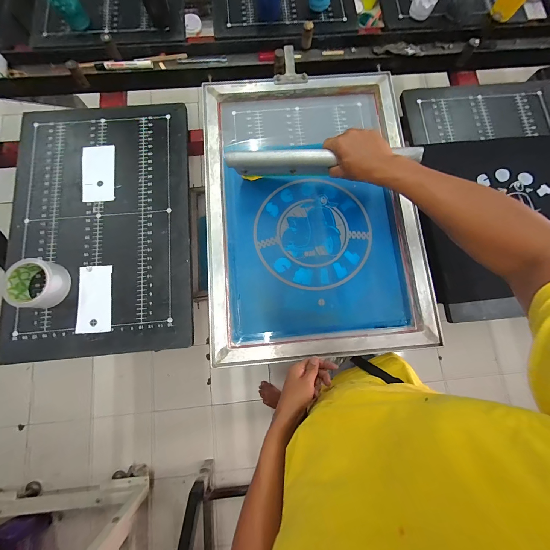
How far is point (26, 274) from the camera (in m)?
0.49
